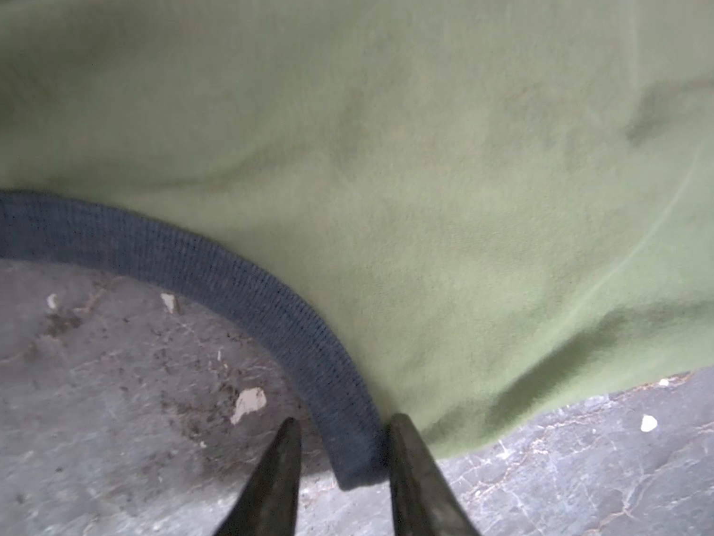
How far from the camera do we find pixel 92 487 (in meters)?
0.091

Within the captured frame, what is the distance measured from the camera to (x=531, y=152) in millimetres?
99

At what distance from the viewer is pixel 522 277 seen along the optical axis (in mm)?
103

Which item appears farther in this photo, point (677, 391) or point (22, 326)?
point (677, 391)

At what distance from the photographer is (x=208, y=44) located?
3.18 inches

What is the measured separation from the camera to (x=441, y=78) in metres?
0.093

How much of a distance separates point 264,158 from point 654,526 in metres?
0.209

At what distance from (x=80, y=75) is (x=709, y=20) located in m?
0.192

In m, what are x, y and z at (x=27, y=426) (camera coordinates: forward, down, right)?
(0.086, 0.042, -0.093)

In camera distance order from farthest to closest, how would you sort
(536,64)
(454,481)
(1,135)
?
1. (454,481)
2. (536,64)
3. (1,135)

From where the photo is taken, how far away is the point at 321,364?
0.306 ft

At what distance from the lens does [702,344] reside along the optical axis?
12.2cm

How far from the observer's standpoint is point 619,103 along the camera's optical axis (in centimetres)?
10.3

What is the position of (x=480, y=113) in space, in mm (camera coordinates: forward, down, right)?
(96, -43, 37)

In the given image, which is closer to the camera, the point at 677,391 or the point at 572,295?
the point at 572,295

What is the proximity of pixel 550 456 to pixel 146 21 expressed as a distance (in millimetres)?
186

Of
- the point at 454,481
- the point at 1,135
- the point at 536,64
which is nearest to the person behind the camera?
the point at 1,135

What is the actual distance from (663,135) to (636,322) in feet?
0.192

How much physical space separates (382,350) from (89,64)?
106mm

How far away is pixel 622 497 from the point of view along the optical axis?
13.7cm

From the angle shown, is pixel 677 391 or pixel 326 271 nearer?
pixel 326 271

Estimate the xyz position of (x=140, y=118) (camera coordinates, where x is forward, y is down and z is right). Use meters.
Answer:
(0.079, -0.036, -0.056)

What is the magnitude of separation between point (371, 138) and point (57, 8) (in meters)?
0.082
